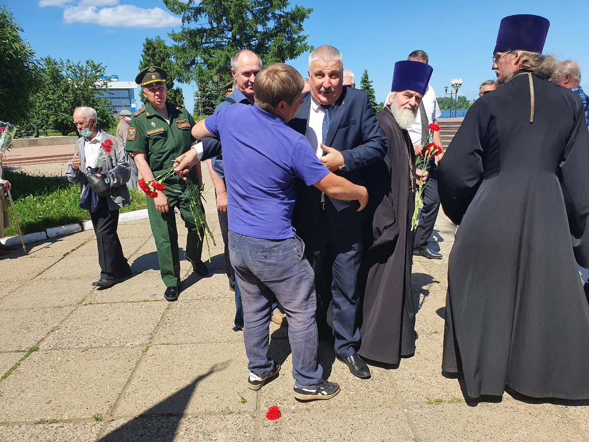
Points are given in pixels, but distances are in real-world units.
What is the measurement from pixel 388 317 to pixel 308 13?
47.3 meters

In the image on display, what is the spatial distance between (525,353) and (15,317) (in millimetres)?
4339

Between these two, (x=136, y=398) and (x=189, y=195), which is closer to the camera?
(x=136, y=398)

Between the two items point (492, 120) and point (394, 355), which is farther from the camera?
point (394, 355)

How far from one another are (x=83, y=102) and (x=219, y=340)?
103 ft

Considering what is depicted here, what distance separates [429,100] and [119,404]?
4.37 meters

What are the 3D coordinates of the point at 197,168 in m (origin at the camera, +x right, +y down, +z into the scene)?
(-1.04, -0.56, 4.64)

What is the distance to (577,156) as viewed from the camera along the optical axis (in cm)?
251

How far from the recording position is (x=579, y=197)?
2547 mm

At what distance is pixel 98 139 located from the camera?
4.75m

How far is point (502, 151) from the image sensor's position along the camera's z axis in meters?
2.52

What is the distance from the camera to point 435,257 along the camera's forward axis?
215 inches

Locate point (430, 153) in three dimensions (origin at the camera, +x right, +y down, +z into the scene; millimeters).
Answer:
(1086, -534, 3457)

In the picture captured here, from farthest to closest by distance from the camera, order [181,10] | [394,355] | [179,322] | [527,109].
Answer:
[181,10], [179,322], [394,355], [527,109]

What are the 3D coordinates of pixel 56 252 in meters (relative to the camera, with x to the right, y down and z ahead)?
(-3.44, 0.46, 6.28)

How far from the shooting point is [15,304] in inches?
177

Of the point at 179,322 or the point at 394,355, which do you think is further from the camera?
the point at 179,322

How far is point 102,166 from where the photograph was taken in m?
4.72

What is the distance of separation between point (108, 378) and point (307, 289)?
1.66 meters

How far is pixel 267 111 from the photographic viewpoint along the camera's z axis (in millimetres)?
2271

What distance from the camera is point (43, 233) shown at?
700cm

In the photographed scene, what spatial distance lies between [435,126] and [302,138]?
2.01m

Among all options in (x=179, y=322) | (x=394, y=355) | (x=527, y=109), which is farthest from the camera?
(x=179, y=322)
